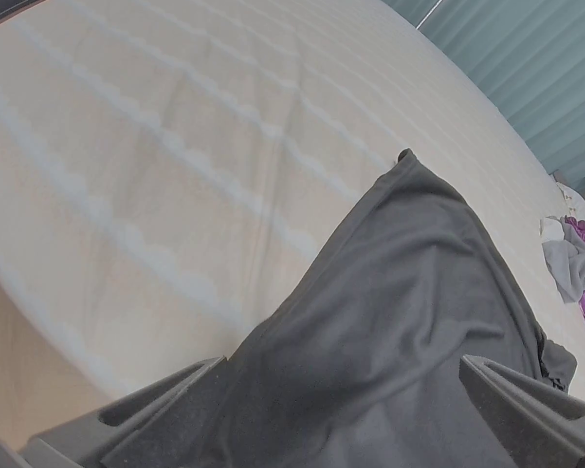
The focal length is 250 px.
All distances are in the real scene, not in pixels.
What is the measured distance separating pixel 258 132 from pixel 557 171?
6.745 feet

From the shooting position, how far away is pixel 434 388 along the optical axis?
0.588 feet

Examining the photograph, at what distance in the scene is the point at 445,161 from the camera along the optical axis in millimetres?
359

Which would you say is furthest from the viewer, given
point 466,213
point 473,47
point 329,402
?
point 473,47

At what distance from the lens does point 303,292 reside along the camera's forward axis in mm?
180

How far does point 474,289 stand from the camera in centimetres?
25.1

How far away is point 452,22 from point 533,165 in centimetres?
90.1

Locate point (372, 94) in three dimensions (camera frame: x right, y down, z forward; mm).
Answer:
(117, -221, 353)

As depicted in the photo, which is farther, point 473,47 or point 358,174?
point 473,47

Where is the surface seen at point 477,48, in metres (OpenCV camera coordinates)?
(0.956, -1.051, 0.960)

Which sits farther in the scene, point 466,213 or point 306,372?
point 466,213

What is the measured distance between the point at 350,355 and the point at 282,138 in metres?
0.199

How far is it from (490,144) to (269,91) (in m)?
0.633

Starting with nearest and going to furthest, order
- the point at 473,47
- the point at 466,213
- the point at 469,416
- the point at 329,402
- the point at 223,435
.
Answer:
1. the point at 223,435
2. the point at 329,402
3. the point at 469,416
4. the point at 466,213
5. the point at 473,47

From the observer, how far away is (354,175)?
25.7 cm

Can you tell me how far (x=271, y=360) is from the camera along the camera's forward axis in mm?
152

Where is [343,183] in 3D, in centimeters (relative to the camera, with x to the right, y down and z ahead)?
(4.9, -5.0, 24.6)

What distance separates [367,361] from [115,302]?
17.5cm

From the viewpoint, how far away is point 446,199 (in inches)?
11.63

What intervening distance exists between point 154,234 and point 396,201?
0.748 feet

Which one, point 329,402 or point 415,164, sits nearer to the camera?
point 329,402

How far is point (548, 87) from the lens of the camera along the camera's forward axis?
83.9 cm

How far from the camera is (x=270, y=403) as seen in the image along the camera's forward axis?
0.139 metres
